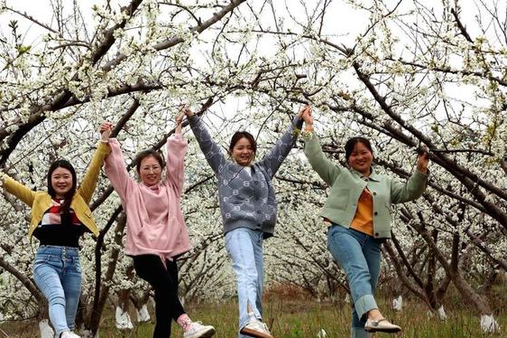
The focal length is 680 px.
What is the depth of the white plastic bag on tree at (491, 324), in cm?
824.2
